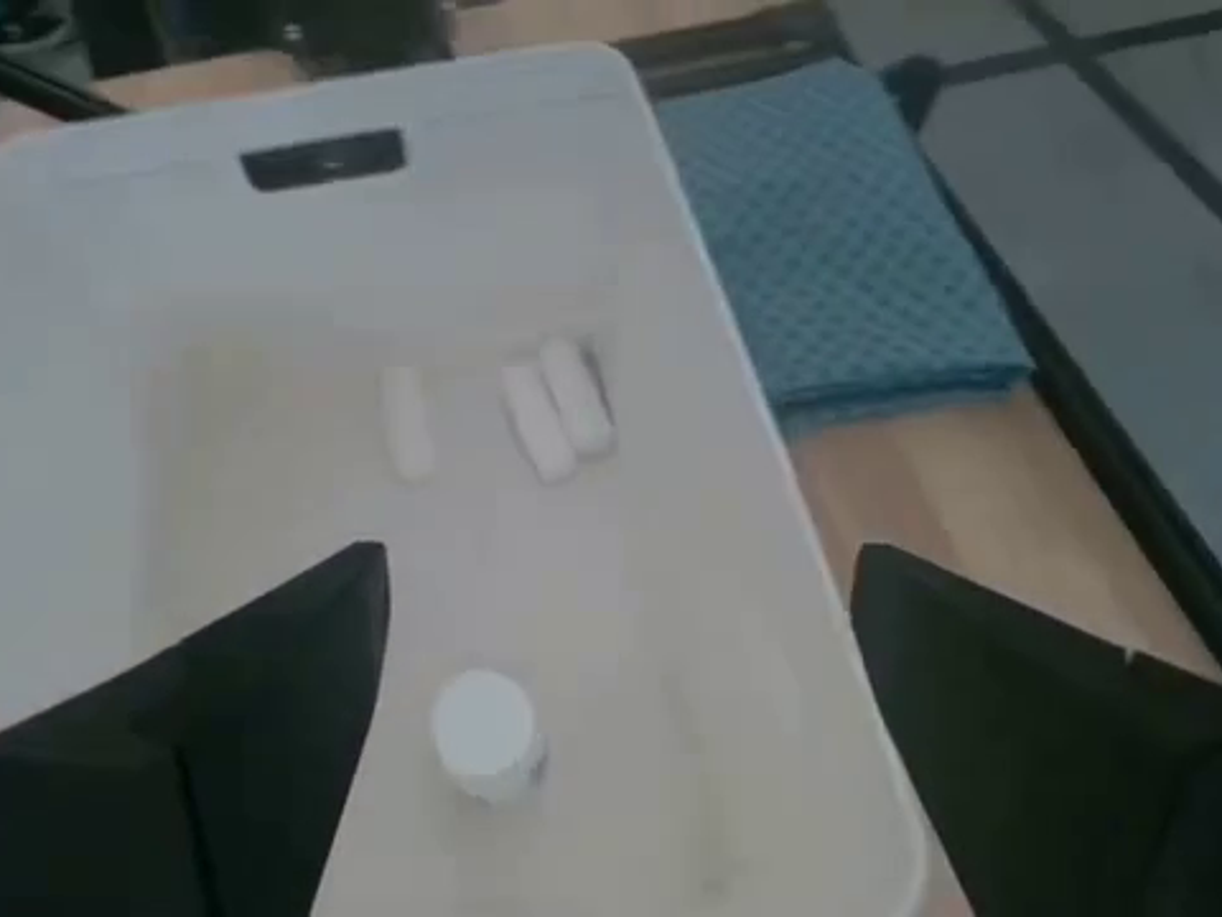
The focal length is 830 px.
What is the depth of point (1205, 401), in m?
1.55
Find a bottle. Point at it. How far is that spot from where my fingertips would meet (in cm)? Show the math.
Where the fingertips would meet: at (613, 594), depth: about 10.9 cm
Bottle: at (482, 727), depth: about 34.2 cm
Ahead = object depth - fingertip depth = 34.2 - 10.9 = 23.3 cm
Right of the fingertips: about -3.2 cm
Down from the fingertips: about 9.5 cm
Straight-line distance = sqrt(ahead^2 + right^2 + down^2) = sqrt(23.3^2 + (-3.2)^2 + 9.5^2) = 25.4 cm
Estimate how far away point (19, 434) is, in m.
0.35
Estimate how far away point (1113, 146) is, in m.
1.93
